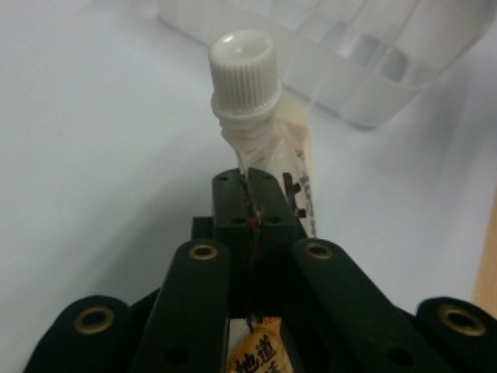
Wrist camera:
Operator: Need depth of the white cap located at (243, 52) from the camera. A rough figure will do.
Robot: About 0.09 metres
